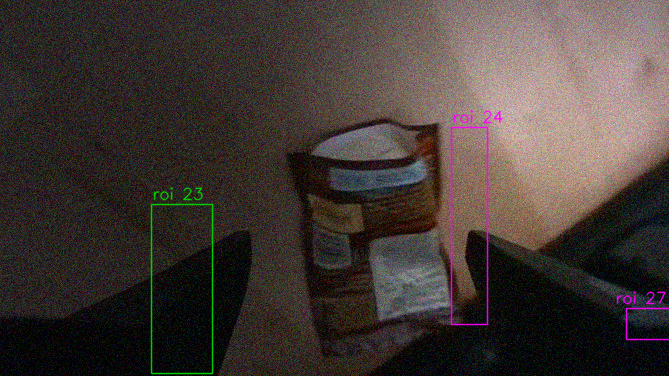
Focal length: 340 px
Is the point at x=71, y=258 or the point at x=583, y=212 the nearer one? The point at x=71, y=258.
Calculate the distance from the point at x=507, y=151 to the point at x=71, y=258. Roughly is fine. Roughly 21 centimeters.
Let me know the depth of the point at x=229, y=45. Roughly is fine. Roughly 13 centimeters.
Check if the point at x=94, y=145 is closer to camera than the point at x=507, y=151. Yes.
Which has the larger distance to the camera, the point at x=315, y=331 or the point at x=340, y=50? The point at x=315, y=331.
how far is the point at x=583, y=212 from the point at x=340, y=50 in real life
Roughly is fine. Roughly 16 centimeters.
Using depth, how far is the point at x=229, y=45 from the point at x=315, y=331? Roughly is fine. Roughly 14 centimeters.
